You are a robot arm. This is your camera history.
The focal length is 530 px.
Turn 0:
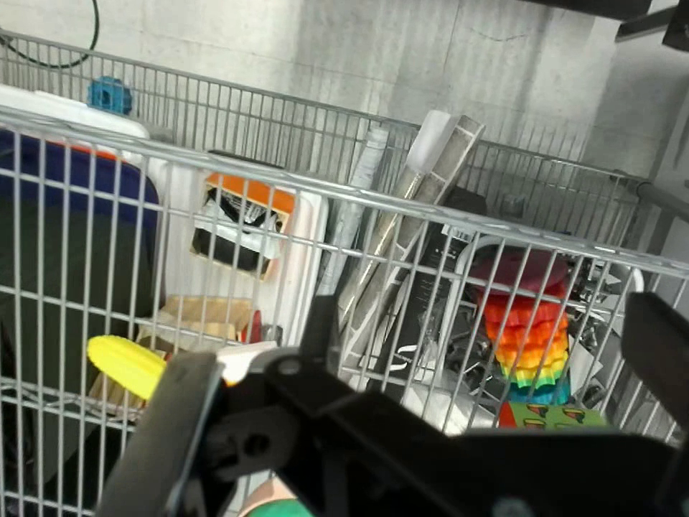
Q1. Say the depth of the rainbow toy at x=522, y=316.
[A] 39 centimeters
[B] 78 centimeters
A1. [B] 78 centimeters

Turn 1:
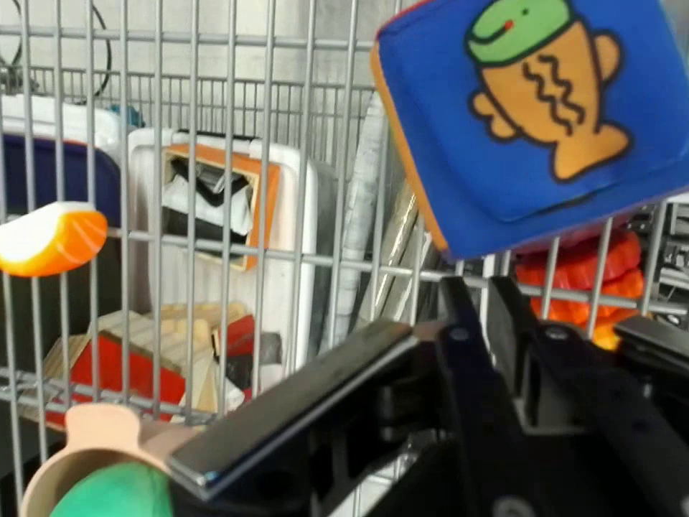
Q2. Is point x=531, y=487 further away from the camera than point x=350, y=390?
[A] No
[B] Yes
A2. [A] No

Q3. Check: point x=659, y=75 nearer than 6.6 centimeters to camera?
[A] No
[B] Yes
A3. [A] No

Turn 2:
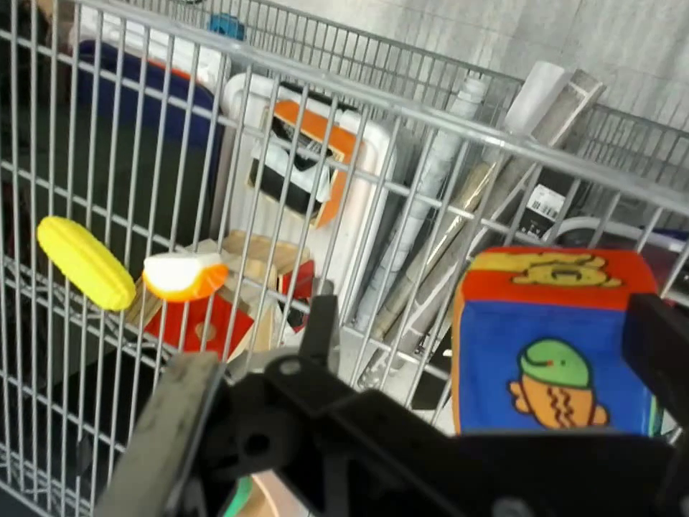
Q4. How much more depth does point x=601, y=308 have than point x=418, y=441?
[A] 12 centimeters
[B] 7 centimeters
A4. [A] 12 centimeters

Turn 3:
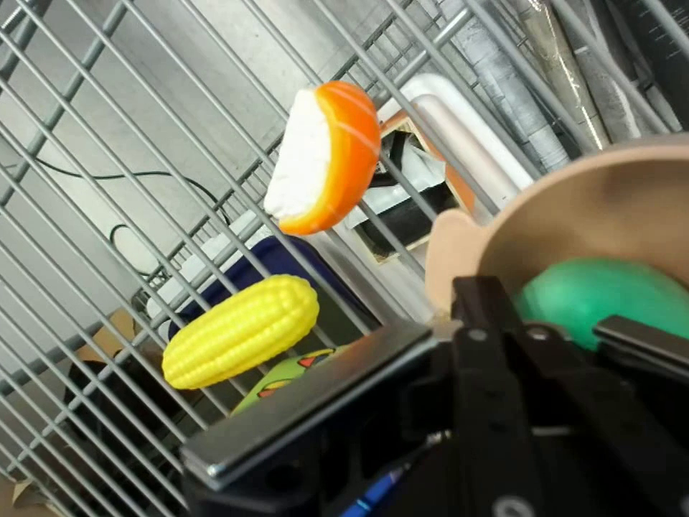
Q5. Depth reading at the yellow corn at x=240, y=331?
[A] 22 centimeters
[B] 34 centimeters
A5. [A] 22 centimeters

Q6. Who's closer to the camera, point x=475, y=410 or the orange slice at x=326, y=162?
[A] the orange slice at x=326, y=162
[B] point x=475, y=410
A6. [B] point x=475, y=410

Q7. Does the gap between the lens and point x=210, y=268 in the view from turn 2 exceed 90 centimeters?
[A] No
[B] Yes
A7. [A] No

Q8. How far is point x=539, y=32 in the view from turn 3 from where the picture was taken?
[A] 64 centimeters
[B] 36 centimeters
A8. [A] 64 centimeters

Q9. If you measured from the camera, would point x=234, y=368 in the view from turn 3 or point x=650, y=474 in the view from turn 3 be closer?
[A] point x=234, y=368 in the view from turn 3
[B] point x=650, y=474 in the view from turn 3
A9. [B] point x=650, y=474 in the view from turn 3

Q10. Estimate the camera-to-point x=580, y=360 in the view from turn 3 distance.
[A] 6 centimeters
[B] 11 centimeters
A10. [B] 11 centimeters

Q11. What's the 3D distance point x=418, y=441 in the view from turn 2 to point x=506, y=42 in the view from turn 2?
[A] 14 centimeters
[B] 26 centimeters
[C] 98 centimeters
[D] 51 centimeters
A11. [C] 98 centimeters

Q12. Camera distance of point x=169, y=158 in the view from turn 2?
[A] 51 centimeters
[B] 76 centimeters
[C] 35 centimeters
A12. [B] 76 centimeters

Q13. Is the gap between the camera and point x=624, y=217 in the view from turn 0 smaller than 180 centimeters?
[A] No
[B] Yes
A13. [B] Yes

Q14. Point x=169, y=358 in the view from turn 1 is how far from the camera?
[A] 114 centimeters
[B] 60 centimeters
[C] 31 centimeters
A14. [B] 60 centimeters

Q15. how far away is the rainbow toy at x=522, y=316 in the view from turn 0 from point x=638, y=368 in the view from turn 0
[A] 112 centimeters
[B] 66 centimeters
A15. [B] 66 centimeters

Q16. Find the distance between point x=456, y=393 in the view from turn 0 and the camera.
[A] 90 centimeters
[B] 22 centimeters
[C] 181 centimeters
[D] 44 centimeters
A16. [A] 90 centimeters

